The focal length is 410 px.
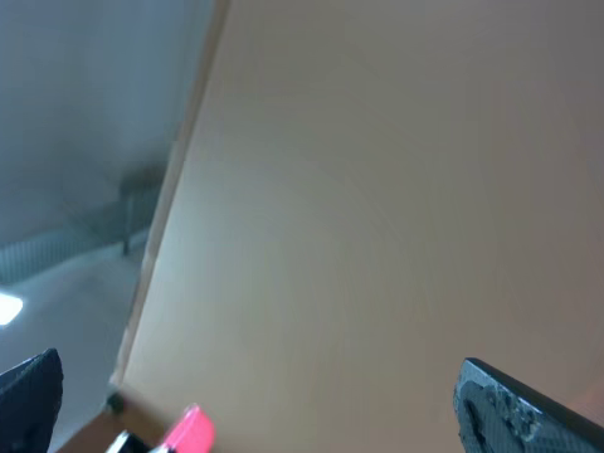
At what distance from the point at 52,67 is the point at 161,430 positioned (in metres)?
1.687

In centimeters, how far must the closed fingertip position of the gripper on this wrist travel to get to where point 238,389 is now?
90.5

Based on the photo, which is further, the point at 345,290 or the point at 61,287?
the point at 61,287

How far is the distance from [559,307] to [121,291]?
9.442 feet

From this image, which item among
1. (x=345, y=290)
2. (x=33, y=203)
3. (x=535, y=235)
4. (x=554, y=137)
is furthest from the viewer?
(x=33, y=203)

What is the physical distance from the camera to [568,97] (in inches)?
20.12

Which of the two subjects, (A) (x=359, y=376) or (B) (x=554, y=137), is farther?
(A) (x=359, y=376)

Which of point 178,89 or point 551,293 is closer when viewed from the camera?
point 551,293

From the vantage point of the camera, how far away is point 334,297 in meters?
0.736

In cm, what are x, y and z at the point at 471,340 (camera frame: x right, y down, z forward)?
(26.0, 17.7, 66.0)

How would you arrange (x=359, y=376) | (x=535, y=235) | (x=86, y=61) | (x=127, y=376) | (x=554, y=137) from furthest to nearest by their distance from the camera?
(x=86, y=61) → (x=127, y=376) → (x=359, y=376) → (x=535, y=235) → (x=554, y=137)

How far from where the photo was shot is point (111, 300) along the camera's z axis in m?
2.813

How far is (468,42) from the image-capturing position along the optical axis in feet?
1.739

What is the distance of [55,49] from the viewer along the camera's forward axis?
1.757 meters

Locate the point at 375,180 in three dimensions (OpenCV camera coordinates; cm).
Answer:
(11.0, -7.0, 63.6)

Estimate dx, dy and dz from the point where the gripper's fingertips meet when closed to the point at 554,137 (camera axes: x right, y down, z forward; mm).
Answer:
(317, -143, 436)

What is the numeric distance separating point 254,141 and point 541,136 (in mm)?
412

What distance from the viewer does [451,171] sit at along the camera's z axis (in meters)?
0.589

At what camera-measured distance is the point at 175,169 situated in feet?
2.598

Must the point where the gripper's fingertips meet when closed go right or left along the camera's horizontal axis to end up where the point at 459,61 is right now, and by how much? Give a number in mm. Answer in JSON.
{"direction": "right", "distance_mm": 210}

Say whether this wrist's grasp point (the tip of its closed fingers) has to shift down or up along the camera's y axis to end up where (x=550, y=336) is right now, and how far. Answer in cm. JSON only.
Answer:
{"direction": "down", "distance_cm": 12.1}

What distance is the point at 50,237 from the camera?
7.666 ft

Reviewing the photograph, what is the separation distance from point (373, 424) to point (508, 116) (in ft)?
1.938

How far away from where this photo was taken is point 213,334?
896mm

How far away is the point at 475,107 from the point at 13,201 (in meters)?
2.308

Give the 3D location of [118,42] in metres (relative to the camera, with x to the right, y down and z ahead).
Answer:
(-0.920, -0.928, 1.954)

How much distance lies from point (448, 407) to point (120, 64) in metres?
2.117
